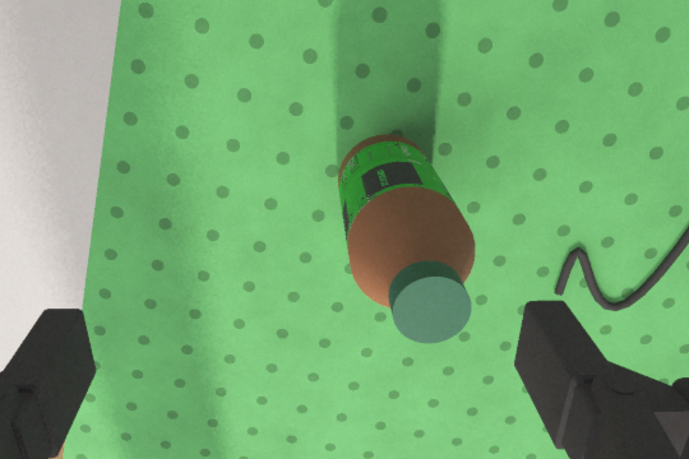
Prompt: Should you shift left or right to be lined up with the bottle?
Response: right

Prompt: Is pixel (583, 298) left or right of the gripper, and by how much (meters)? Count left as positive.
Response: -0.189

